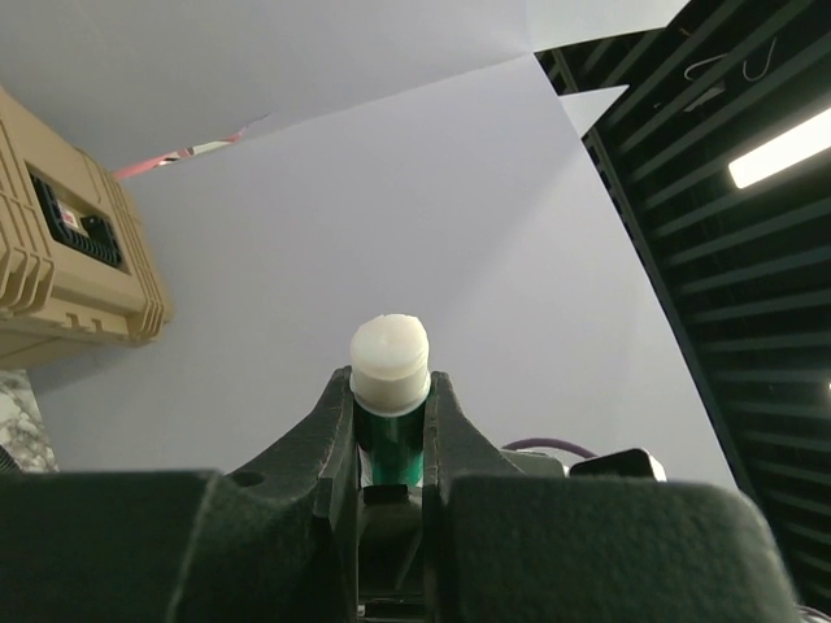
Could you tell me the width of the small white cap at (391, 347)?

17 millimeters

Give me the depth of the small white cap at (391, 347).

114 millimeters

